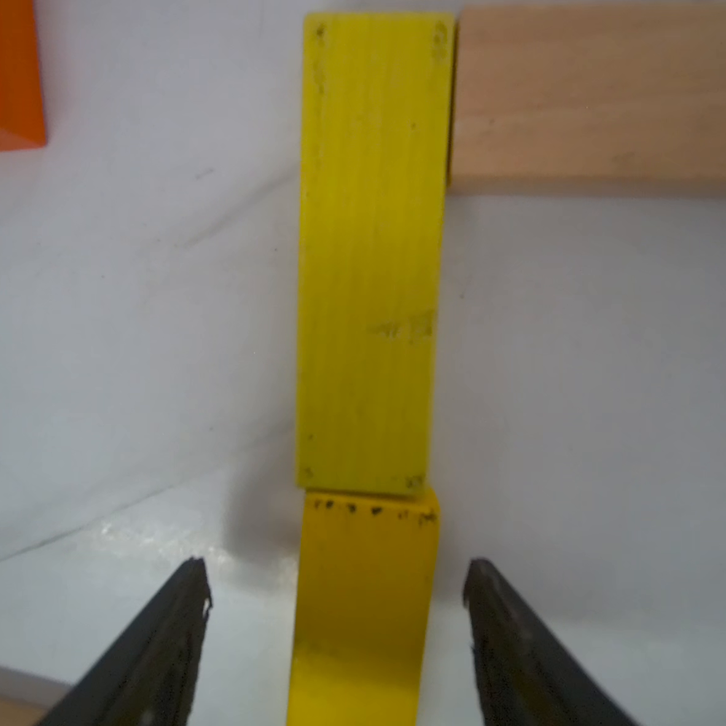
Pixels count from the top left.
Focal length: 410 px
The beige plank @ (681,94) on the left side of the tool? No.
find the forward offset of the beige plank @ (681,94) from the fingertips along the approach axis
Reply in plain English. The along-axis distance from the fingertips to the beige plank @ (681,94) works out to 2.5 centimetres.
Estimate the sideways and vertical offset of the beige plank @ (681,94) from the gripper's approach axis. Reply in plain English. The alignment correction needed for the beige plank @ (681,94) in gripper coordinates is 6.3 centimetres to the right and 9.4 centimetres up.
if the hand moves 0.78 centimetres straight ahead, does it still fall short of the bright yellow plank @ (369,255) Yes.
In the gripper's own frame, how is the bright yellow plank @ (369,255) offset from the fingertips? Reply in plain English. Using the gripper's own axes, the move from the fingertips to the bright yellow plank @ (369,255) is 0.6 centimetres to the right, 6.8 centimetres up and 1.8 centimetres forward.
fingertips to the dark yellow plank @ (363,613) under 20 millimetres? Yes.
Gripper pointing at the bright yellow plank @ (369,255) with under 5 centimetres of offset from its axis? No.
